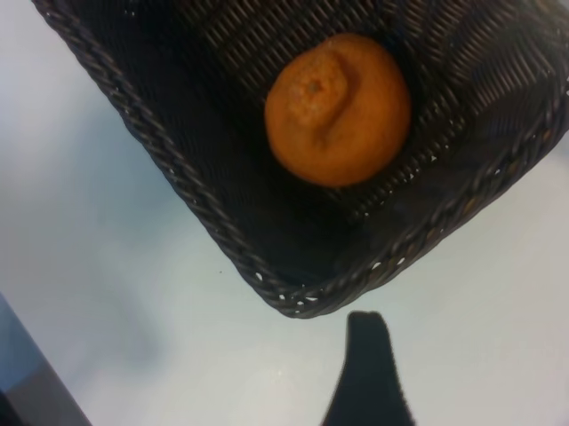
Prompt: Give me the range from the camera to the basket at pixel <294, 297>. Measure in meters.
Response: Roughly 0.22 m.

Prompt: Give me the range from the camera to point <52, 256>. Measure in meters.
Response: Roughly 0.37 m.

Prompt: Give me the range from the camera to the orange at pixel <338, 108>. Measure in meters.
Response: Roughly 0.27 m.

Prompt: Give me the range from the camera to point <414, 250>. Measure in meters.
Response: Roughly 0.21 m.

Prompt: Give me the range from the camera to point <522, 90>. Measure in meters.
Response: Roughly 0.25 m.

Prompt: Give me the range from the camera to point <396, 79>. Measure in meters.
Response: Roughly 0.29 m.

